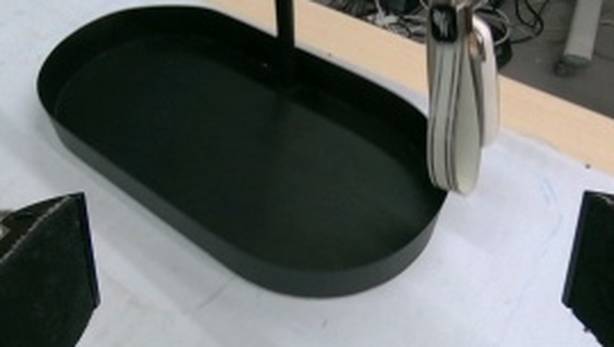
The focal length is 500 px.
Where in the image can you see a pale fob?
(457, 90)

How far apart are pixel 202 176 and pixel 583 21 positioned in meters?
1.491

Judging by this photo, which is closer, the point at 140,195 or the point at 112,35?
the point at 140,195

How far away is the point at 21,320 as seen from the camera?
67 millimetres

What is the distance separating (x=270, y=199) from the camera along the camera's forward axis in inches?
11.78

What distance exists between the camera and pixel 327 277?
239mm

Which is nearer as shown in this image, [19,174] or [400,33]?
[19,174]

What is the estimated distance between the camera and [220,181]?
0.308 m

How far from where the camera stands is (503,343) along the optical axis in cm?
24.6

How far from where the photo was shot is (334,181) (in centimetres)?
30.9

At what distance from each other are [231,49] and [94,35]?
10.7cm

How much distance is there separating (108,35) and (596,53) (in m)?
1.475

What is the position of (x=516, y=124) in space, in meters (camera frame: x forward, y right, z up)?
(0.379, 0.155, 0.036)

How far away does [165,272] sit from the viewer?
0.265 m

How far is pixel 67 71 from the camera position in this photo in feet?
1.204

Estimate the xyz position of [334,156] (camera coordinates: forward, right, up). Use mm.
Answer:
(323, 17, 11)

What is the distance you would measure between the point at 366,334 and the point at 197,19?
0.276 meters

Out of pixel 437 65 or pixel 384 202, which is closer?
pixel 437 65
